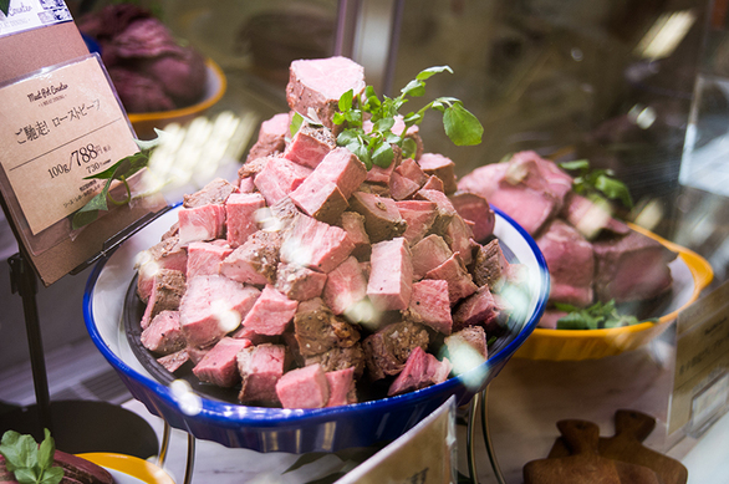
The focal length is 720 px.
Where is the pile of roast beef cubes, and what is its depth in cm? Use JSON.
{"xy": [324, 266], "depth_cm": 45.9}
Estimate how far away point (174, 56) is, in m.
0.789
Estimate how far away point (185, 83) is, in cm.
80.1
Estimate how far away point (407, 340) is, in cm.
46.5
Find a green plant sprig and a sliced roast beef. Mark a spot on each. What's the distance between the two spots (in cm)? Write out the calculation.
Green plant sprig: at (387, 116), depth: about 51.7 cm
Sliced roast beef: at (567, 264), depth: about 70.3 cm
Difference across the image: about 21.3 cm
Depth difference = 70.3 - 51.7 = 18.6 cm
Straight-line distance = sqrt(difference across the image^2 + depth difference^2) = sqrt(21.3^2 + 18.6^2) = 28.3 cm
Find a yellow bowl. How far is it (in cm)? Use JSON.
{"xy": [626, 334], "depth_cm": 64.9}
